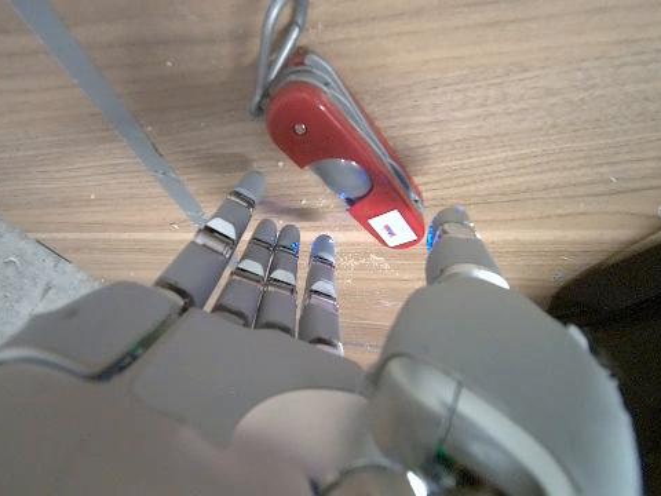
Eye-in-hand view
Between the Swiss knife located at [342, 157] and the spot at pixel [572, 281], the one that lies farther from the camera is the spot at pixel [572, 281].
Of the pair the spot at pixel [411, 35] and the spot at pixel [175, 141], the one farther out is the spot at pixel [175, 141].
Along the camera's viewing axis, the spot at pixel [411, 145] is 16.4 centimeters out.
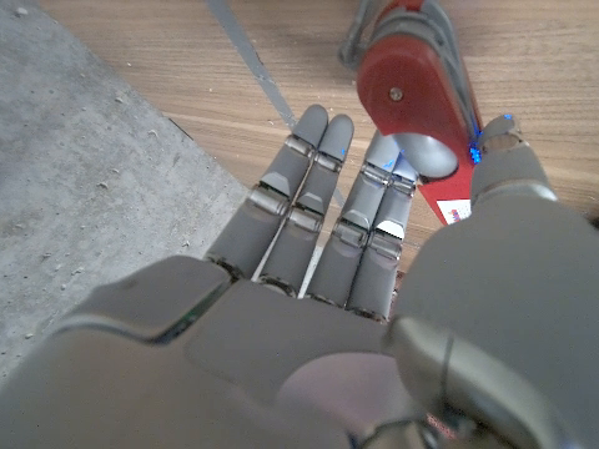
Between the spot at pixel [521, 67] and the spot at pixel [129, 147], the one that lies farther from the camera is the spot at pixel [129, 147].
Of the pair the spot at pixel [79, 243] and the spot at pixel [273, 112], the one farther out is the spot at pixel [79, 243].
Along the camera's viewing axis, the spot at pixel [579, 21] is 10.7 centimeters out.
